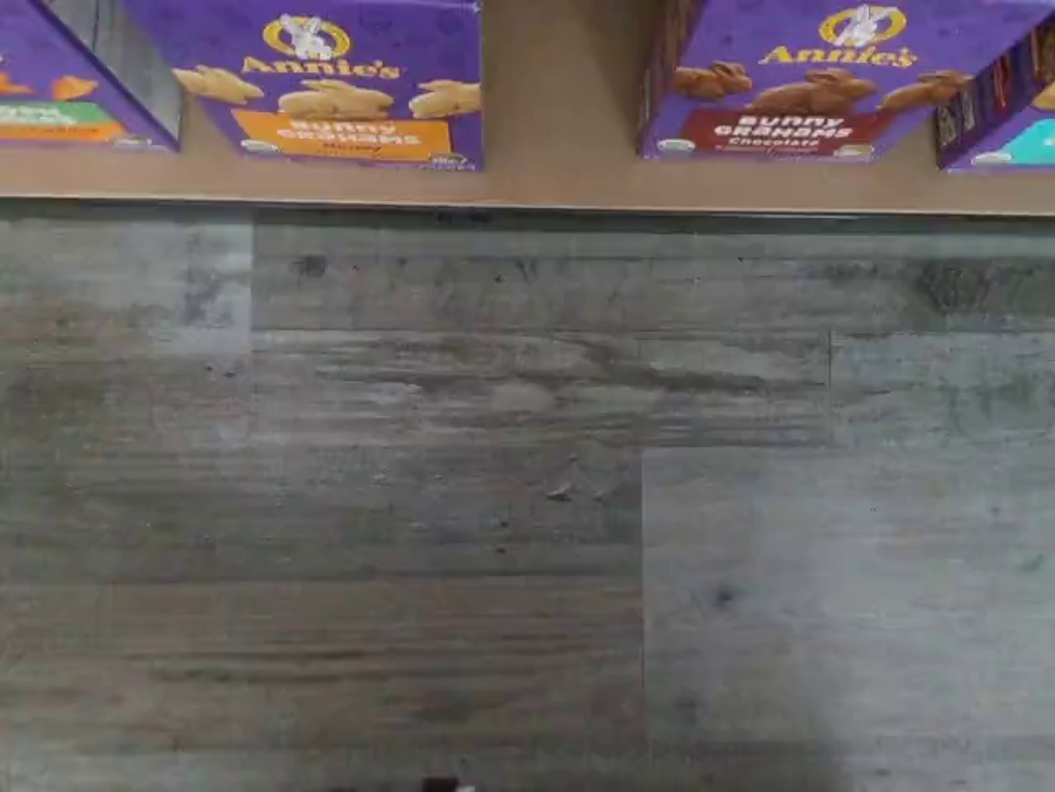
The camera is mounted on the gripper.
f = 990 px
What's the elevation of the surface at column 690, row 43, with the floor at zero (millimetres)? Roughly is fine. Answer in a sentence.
It's 224 mm up.

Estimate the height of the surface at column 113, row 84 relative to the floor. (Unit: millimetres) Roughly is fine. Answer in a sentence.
It's 172 mm up.

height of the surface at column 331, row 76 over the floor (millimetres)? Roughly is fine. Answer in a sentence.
It's 203 mm up.

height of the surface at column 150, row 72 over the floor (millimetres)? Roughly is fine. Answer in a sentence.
Its height is 129 mm.

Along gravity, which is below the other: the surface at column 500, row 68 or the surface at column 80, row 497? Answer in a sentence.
It's the surface at column 80, row 497.

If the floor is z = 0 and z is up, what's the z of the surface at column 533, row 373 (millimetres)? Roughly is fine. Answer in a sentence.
Its height is 0 mm.

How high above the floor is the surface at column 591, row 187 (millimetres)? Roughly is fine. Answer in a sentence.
It's 69 mm up.

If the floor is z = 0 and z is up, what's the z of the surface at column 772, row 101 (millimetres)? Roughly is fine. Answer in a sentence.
Its height is 167 mm.

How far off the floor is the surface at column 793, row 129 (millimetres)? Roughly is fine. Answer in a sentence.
Its height is 129 mm.

